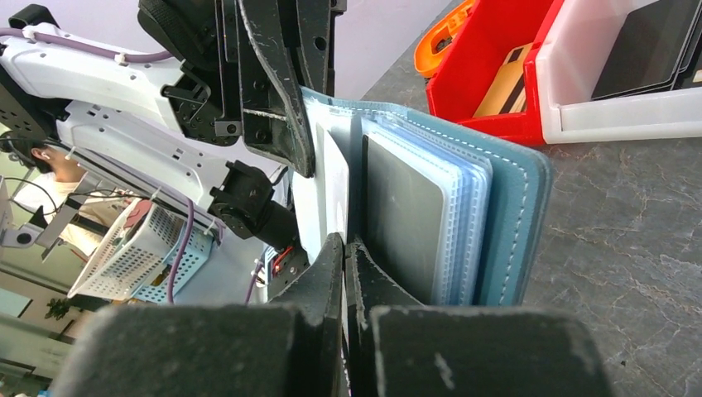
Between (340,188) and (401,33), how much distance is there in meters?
0.70

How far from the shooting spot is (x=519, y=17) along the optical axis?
391 mm

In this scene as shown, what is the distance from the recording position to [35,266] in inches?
141.98

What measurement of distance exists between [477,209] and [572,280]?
0.678 ft

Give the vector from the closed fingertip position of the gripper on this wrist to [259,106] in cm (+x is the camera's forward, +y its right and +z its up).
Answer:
(6.7, -5.3, 7.3)

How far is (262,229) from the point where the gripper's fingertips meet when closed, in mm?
397

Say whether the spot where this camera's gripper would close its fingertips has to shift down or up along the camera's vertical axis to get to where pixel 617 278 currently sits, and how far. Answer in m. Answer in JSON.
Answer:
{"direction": "down", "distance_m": 0.033}

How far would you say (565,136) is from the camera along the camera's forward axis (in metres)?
0.27

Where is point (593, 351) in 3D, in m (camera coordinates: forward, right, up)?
(0.032, 0.022, -0.014)

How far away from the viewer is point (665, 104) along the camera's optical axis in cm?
22.0

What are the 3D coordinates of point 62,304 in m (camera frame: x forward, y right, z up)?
(3.792, -3.067, -1.125)

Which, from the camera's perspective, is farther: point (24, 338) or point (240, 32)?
point (24, 338)

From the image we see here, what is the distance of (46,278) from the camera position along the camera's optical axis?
367.3 centimetres

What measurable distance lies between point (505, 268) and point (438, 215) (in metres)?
0.02

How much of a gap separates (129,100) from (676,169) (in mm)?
453

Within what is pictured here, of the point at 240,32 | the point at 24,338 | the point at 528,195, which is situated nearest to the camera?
the point at 528,195

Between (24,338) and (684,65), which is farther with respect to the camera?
(24,338)

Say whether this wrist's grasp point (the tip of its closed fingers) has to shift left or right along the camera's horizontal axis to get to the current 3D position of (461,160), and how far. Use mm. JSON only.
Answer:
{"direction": "right", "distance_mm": 29}

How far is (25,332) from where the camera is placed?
368.7 centimetres

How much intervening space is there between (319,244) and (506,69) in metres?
0.34

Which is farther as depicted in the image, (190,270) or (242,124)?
(190,270)

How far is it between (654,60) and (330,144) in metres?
0.29

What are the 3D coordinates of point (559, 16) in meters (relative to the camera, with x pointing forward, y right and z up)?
(0.281, 0.167, 0.146)

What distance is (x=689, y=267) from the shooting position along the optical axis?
0.20 metres

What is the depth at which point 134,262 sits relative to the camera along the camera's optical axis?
0.79 m

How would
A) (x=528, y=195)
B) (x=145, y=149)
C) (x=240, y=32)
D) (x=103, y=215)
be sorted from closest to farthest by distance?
(x=528, y=195) → (x=240, y=32) → (x=145, y=149) → (x=103, y=215)

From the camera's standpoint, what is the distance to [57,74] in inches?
13.63
